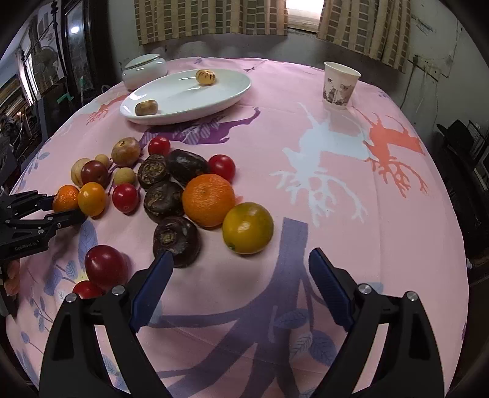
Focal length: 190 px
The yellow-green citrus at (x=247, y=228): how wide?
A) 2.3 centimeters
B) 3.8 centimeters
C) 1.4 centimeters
B) 3.8 centimeters
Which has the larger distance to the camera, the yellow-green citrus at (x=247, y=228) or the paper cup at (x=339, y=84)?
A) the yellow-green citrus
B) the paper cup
B) the paper cup
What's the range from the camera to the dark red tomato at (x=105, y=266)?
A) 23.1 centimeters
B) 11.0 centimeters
B) 11.0 centimeters
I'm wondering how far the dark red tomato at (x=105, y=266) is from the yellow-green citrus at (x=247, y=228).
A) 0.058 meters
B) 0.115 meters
B) 0.115 meters
